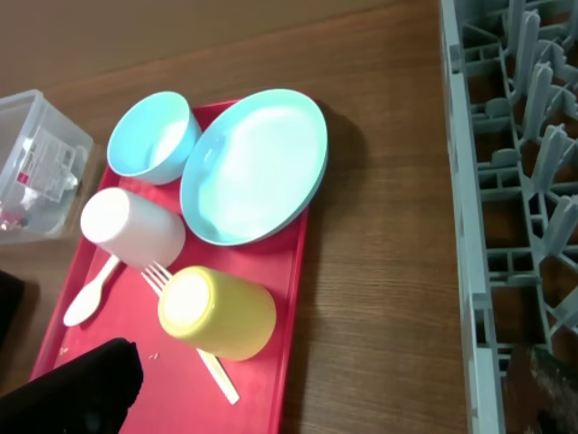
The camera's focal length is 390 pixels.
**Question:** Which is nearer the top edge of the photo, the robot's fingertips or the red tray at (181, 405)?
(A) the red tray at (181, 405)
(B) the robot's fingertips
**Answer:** (B)

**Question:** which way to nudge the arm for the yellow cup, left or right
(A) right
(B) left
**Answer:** (B)

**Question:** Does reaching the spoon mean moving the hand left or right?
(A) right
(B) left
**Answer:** (B)

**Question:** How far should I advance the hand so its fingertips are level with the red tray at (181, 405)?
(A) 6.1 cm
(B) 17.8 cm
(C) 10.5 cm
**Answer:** (B)

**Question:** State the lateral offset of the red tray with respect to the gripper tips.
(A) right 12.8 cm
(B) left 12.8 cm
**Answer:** (B)

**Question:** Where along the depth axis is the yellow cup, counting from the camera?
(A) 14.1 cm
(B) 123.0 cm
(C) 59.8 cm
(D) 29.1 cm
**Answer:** (D)

